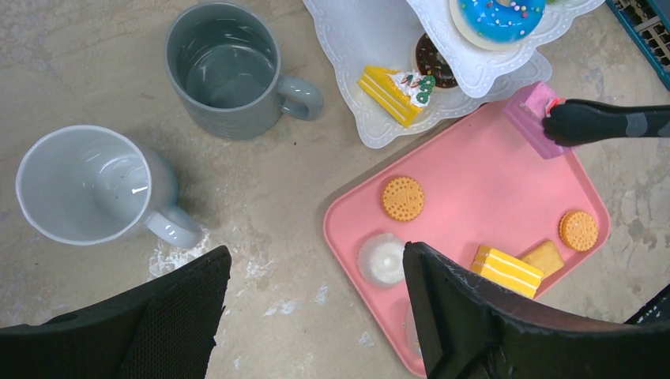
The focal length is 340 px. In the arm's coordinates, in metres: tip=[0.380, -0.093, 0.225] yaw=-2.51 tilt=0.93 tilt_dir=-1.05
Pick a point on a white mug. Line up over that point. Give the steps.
White mug: at (99, 189)
Going straight down, the gripper lands at: (300, 234)
Error right in the image ≈ -0.190 m
Error up in the image ≈ 0.042 m
Image right, in the arm's axes = (cos(yaw), sin(yaw)) = (cos(-2.51), sin(-2.51)) = (-0.807, -0.590)
Image up, in the arm's axes = (-sin(yaw), cos(yaw)) = (0.590, -0.807)
Move = error right * image right + error up * image up = -0.190 * (-0.807, -0.590) + 0.042 * (0.590, -0.807) = (0.178, 0.078) m
Goal = tip + move = (0.380, -0.093) + (0.178, 0.078) = (0.558, -0.015) m
Length of the move = sqrt(0.178^2 + 0.078^2) = 0.194 m
Already lined up (within 0.02 m)? 0.194 >= 0.02, so no
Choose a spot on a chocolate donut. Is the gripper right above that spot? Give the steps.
Chocolate donut: at (431, 63)
Going straight down, the gripper lands at: (300, 234)
Error right in the image ≈ 0.131 m
Error up in the image ≈ 0.179 m
Image right, in the arm's axes = (cos(yaw), sin(yaw)) = (cos(-2.51), sin(-2.51)) = (-0.807, -0.590)
Image up, in the arm's axes = (-sin(yaw), cos(yaw)) = (0.590, -0.807)
Move = error right * image right + error up * image up = 0.131 * (-0.807, -0.590) + 0.179 * (0.590, -0.807) = (0.000, -0.222) m
Goal = tip + move = (0.380, -0.093) + (0.000, -0.222) = (0.380, -0.315) m
Length of the move = sqrt(0.000^2 + (-0.222)^2) = 0.222 m
Lined up (within 0.02 m)? 0.222 >= 0.02, so no
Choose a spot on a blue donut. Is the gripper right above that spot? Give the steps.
Blue donut: at (503, 24)
Going straight down, the gripper lands at: (300, 234)
Error right in the image ≈ 0.127 m
Error up in the image ≈ 0.147 m
Image right, in the arm's axes = (cos(yaw), sin(yaw)) = (cos(-2.51), sin(-2.51)) = (-0.807, -0.590)
Image up, in the arm's axes = (-sin(yaw), cos(yaw)) = (0.590, -0.807)
Move = error right * image right + error up * image up = 0.127 * (-0.807, -0.590) + 0.147 * (0.590, -0.807) = (-0.016, -0.194) m
Goal = tip + move = (0.380, -0.093) + (-0.016, -0.194) = (0.364, -0.287) m
Length of the move = sqrt((-0.016)^2 + (-0.194)^2) = 0.195 m
Lined up (within 0.02 m)? 0.195 >= 0.02, so no
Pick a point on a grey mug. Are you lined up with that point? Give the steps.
Grey mug: at (235, 92)
Going straight down, the gripper lands at: (300, 234)
Error right in the image ≈ -0.069 m
Error up in the image ≈ 0.143 m
Image right, in the arm's axes = (cos(yaw), sin(yaw)) = (cos(-2.51), sin(-2.51)) = (-0.807, -0.590)
Image up, in the arm's axes = (-sin(yaw), cos(yaw)) = (0.590, -0.807)
Move = error right * image right + error up * image up = -0.069 * (-0.807, -0.590) + 0.143 * (0.590, -0.807) = (0.140, -0.075) m
Goal = tip + move = (0.380, -0.093) + (0.140, -0.075) = (0.520, -0.168) m
Length of the move = sqrt(0.140^2 + (-0.075)^2) = 0.159 m
Lined up (within 0.02 m)? 0.159 >= 0.02, so no
